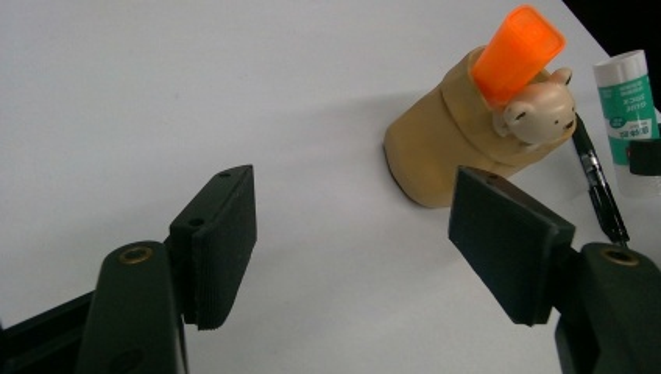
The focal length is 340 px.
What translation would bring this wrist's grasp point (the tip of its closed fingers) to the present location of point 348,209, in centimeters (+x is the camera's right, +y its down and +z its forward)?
(0.1, 1.1, 9.0)

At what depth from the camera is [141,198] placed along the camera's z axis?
162mm

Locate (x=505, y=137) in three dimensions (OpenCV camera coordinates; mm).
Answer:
(83, -24, 160)

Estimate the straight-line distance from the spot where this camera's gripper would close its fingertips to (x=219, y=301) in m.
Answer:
0.06

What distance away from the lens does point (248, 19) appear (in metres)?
0.24

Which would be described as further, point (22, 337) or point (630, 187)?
point (630, 187)

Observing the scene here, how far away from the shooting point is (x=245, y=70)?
0.721ft

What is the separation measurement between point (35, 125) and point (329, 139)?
0.15 metres

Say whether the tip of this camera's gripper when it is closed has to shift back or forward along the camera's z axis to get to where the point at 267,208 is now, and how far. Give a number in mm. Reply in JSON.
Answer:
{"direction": "forward", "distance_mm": 72}

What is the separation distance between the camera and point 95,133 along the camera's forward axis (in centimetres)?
16.8

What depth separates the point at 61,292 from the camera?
0.444ft

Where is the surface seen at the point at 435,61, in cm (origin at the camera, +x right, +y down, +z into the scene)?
(9.4, -11.3, 30.2)

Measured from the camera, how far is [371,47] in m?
0.28

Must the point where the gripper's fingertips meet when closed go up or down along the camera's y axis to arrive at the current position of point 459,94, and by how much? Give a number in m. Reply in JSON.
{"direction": "up", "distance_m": 0.049}

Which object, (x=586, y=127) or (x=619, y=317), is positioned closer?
(x=619, y=317)

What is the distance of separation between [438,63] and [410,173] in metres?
0.15

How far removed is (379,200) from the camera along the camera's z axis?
0.698ft

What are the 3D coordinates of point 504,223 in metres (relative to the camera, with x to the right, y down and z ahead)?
(0.044, 0.009, 0.086)

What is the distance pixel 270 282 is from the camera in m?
0.17

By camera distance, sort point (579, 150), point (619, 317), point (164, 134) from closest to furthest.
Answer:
point (619, 317) < point (164, 134) < point (579, 150)

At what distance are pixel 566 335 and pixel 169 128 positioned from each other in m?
0.19

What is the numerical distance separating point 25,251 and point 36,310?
0.03 metres

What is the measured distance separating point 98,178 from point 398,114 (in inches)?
7.59

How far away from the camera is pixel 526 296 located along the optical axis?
3.11 inches

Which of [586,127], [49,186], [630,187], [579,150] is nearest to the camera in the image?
[49,186]

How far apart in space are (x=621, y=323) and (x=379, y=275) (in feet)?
0.46

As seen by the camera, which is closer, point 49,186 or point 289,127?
point 49,186
